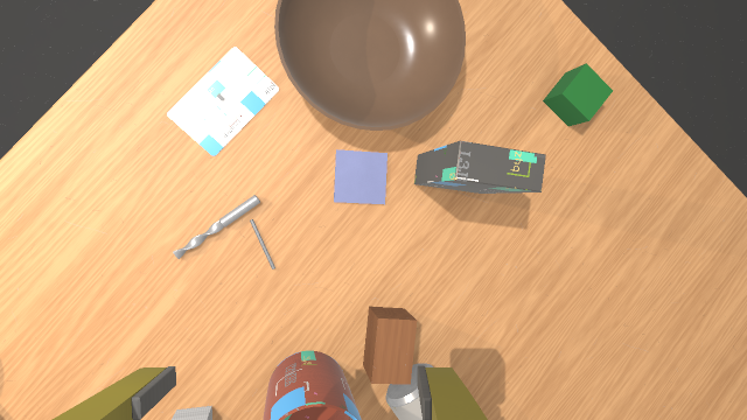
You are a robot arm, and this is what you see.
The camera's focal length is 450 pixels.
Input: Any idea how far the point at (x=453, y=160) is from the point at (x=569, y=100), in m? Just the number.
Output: 0.170
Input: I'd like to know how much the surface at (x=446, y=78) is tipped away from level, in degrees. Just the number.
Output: 65
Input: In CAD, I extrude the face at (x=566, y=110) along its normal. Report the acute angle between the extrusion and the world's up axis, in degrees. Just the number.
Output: 90
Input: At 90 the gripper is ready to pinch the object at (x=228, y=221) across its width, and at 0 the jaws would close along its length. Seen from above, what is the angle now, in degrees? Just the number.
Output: 35
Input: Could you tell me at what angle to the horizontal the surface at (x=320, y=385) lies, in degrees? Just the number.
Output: 90
